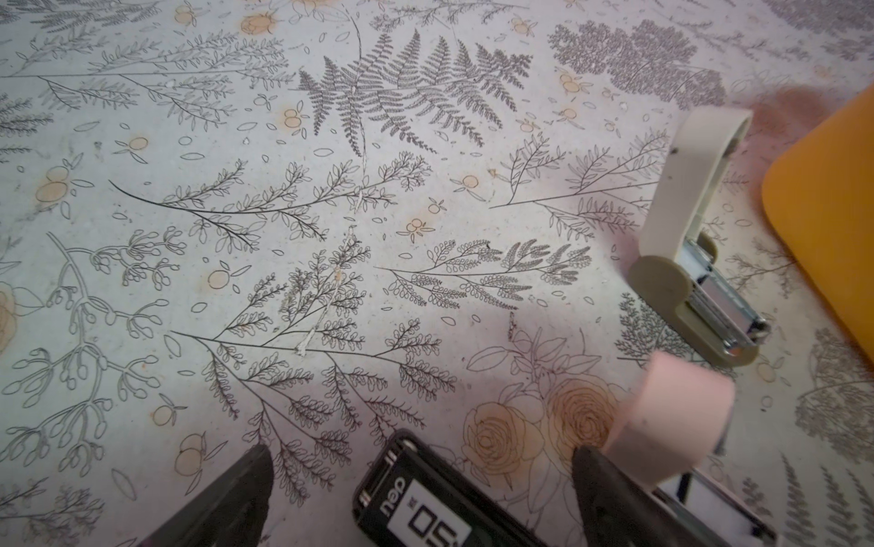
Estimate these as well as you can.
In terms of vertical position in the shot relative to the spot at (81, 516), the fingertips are further up.
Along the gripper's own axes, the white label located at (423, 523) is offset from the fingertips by 0 millimeters to the right, 22 millimeters down and 4 millimeters back.
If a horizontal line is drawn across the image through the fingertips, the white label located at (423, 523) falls below it.
